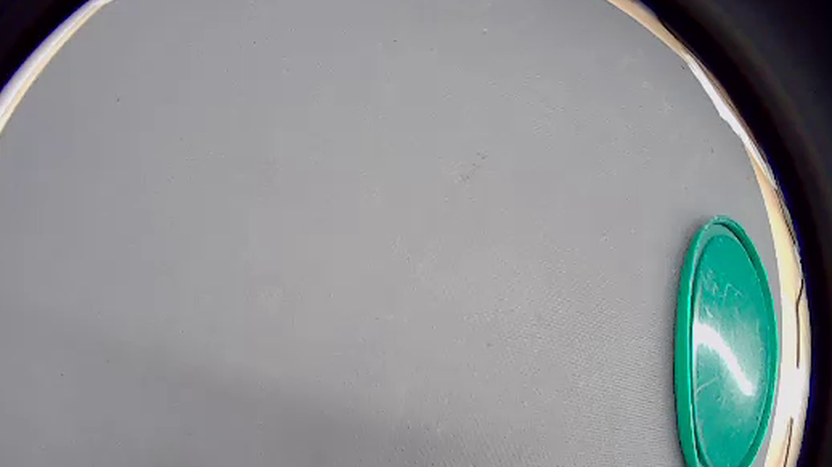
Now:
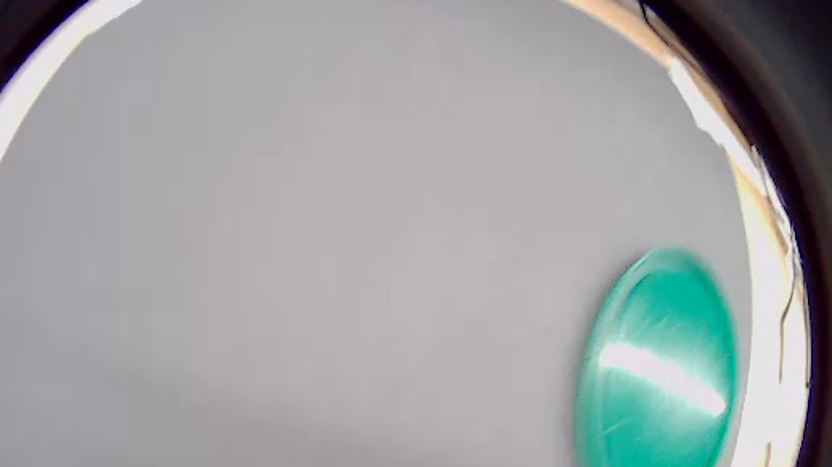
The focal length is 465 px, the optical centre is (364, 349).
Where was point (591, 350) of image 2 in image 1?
[680, 310]
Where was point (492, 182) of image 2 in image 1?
[581, 132]
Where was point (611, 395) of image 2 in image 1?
[698, 355]
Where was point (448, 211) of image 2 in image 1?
[547, 153]
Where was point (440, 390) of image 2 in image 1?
[553, 344]
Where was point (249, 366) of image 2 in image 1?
[329, 313]
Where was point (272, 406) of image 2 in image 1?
[358, 364]
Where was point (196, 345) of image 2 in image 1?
[257, 288]
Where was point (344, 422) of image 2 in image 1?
[448, 382]
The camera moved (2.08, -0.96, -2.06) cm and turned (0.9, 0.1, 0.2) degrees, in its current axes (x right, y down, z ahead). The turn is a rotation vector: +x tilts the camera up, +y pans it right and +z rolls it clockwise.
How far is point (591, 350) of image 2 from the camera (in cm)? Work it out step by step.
Match in image 1: (680, 310)
Lens distortion: too large to triangulate
Estimated depth: about 10.3 cm
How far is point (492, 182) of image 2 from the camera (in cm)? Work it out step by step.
Match in image 1: (581, 132)
Lens distortion: too large to triangulate
Estimated depth: about 10.8 cm
